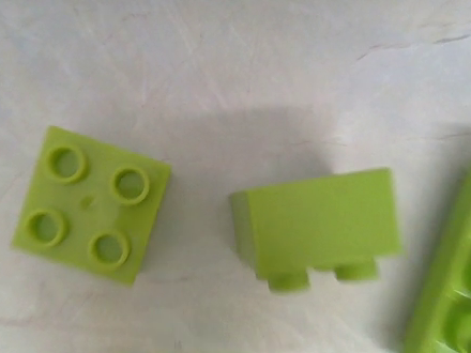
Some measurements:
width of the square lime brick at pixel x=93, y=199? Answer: About 1.2 in.
